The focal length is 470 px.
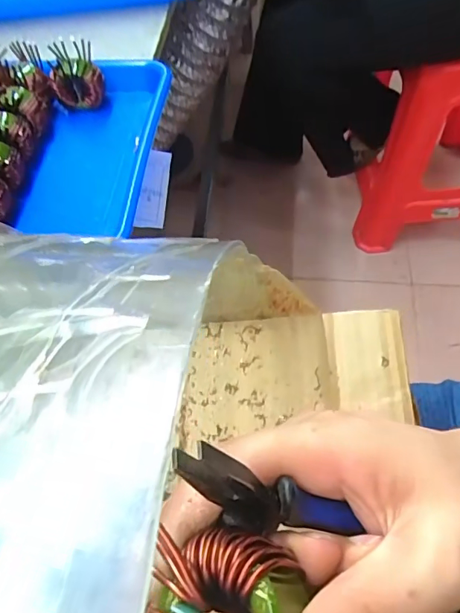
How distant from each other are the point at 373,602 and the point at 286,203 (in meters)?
1.386

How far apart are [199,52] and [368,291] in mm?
673

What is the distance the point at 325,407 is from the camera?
0.905 feet

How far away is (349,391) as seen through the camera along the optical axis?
0.901 ft

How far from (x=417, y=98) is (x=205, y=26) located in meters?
0.438

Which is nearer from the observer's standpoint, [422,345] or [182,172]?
[422,345]

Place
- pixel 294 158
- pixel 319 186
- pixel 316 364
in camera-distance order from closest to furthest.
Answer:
pixel 316 364
pixel 319 186
pixel 294 158

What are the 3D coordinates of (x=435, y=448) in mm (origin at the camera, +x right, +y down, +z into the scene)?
(72, 50, 164)

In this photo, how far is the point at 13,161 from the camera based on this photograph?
1.362 feet

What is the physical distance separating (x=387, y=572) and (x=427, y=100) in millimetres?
945

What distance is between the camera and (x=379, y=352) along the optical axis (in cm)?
27.7

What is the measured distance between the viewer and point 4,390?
0.077 meters

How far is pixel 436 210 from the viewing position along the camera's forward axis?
1.090 m

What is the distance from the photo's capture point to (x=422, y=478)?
15.6 cm

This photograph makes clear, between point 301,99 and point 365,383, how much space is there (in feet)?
3.283

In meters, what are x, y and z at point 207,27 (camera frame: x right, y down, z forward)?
(-0.045, -0.556, 0.933)

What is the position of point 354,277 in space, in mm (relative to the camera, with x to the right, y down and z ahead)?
(322, -76, 1212)

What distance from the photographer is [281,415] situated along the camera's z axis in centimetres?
27.9

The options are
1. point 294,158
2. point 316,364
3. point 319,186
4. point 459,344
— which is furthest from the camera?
point 294,158

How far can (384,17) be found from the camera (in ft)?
3.118

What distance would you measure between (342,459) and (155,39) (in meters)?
0.552

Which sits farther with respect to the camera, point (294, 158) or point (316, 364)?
point (294, 158)

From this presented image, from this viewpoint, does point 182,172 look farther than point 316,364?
Yes
